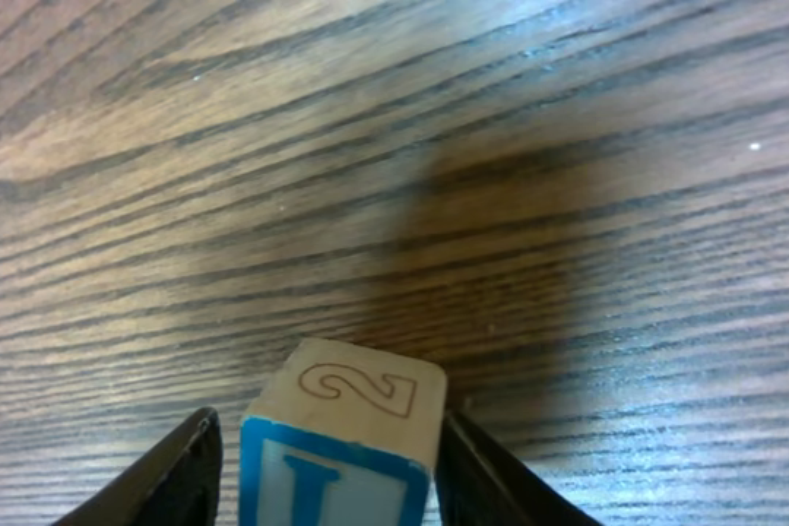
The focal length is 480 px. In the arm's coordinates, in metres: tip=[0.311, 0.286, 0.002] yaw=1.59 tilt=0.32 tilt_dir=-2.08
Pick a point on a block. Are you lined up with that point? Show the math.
Block: pixel (345, 417)
Where the gripper would land: (325, 434)
Gap right in the image ≈ 0.008 m
Gap up in the image ≈ 0.016 m
Image right, in the arm's axes = (cos(yaw), sin(yaw)) = (cos(1.59), sin(1.59)) = (-0.019, 1.000)
Image up, in the arm's axes = (-sin(yaw), cos(yaw)) = (-1.000, -0.019)
Move = gap right × image right + gap up × image up = 0.008 × (-0.019, 1.000) + 0.016 × (-1.000, -0.019) = (-0.016, 0.008) m
Goal = tip + move = (0.311, 0.286) + (-0.016, 0.008) = (0.295, 0.294) m
Length of the move = √((-0.016)² + 0.008²) = 0.018 m
Lined up (within 0.02 m)? 0.018 < 0.02, so yes
